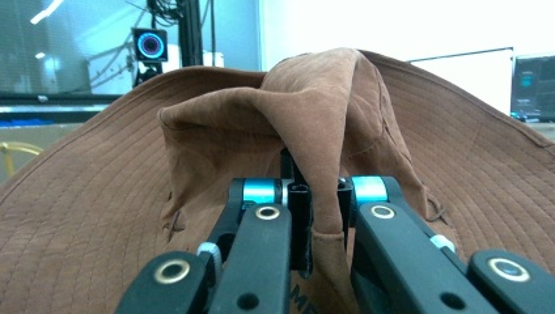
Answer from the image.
Check whether the point at 388,263 lies at a greater depth than the point at 470,71.

No.

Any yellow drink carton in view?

No.

What distance separates the point at 194,33 from the camera? Give it in cm.

135 cm.

